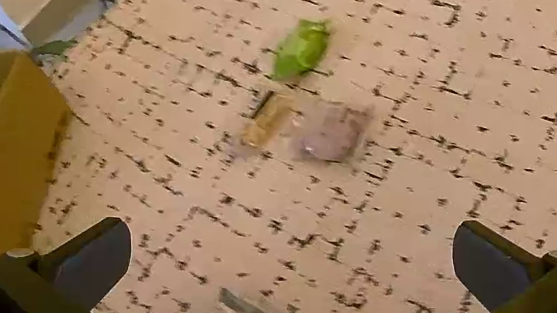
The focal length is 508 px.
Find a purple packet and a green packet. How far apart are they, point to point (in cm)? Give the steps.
Purple packet: pixel (329, 133), depth ≈ 31.7 cm
Green packet: pixel (301, 50), depth ≈ 37.1 cm
Offset in the image plane ≈ 6.0 cm
Depth offset = 37.1 - 31.7 = 5.4 cm
Straight-line distance = √(offset in the image plane² + depth offset²) = √(6.0² + 5.4²) = 8.1 cm
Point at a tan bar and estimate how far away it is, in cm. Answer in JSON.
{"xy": [265, 122], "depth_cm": 35.2}
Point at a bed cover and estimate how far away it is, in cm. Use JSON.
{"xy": [511, 35], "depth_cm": 33.9}
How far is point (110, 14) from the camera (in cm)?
49.5
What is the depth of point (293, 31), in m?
0.41
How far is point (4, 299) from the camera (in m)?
0.07
